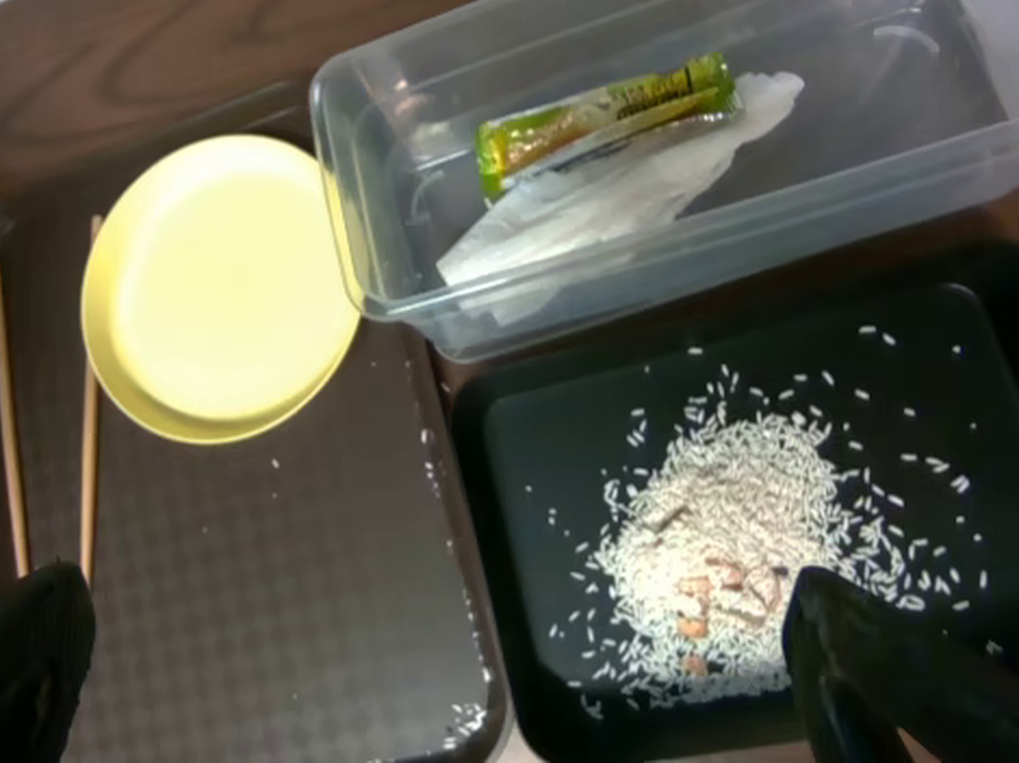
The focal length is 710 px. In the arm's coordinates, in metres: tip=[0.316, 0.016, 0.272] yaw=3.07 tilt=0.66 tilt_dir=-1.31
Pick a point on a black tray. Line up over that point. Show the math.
Black tray: pixel (978, 298)
Spot straight below the gripper: (567, 538)
Offset right in the picture ≈ 0.196 m
Offset up in the picture ≈ 0.114 m
Picture right, in the arm's axes = (cos(yaw), sin(yaw)) = (cos(3.07), sin(3.07)) = (-0.997, 0.072)
Picture up, in the arm's axes = (-sin(yaw), cos(yaw)) = (-0.072, -0.997)
Move = offset right * picture right + offset up * picture up = 0.196 * (-0.997, 0.072) + 0.114 * (-0.072, -0.997) = (-0.204, -0.100) m
Target = tip + move = (0.316, 0.016) + (-0.204, -0.100) = (0.112, -0.084) m
Length of the move = sqrt((-0.204)^2 + (-0.100)^2) = 0.227 m
Lined up to begin with (within 0.02 m)? 0.227 >= 0.02, so no
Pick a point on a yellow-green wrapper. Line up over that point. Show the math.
Yellow-green wrapper: pixel (640, 102)
Spot straight below the gripper: (567, 538)
Offset right in the picture ≈ 0.045 m
Offset up in the picture ≈ 0.219 m
Picture right, in the arm's axes = (cos(yaw), sin(yaw)) = (cos(3.07), sin(3.07)) = (-0.997, 0.072)
Picture up, in the arm's axes = (-sin(yaw), cos(yaw)) = (-0.072, -0.997)
Move = offset right * picture right + offset up * picture up = 0.045 * (-0.997, 0.072) + 0.219 * (-0.072, -0.997) = (-0.061, -0.215) m
Target = tip + move = (0.316, 0.016) + (-0.061, -0.215) = (0.255, -0.199) m
Length of the move = sqrt((-0.061)^2 + (-0.215)^2) = 0.223 m
Lined up to begin with (within 0.02 m)? 0.223 >= 0.02, so no
